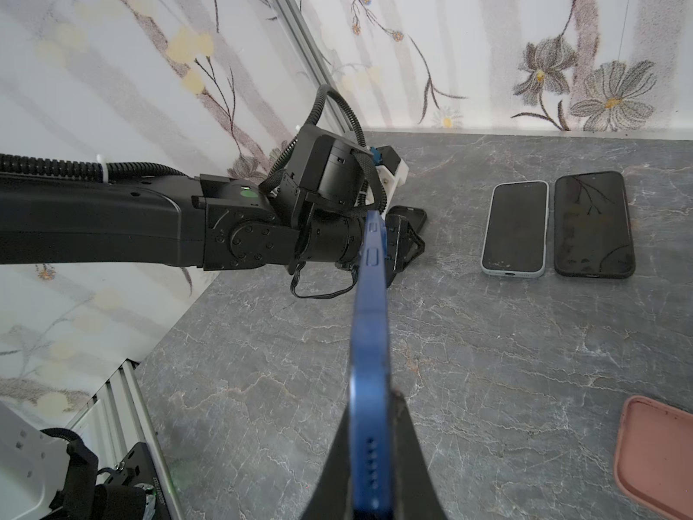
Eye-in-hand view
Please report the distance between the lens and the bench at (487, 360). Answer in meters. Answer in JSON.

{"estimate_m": 0.31}

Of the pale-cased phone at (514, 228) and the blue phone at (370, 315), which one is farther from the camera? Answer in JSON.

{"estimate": "pale-cased phone"}

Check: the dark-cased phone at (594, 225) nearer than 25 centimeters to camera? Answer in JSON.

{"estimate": false}

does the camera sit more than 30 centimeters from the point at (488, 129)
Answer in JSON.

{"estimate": true}

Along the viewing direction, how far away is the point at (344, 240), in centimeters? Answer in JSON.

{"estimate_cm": 32}

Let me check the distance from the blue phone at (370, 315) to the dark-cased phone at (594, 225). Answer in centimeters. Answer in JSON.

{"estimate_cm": 38}

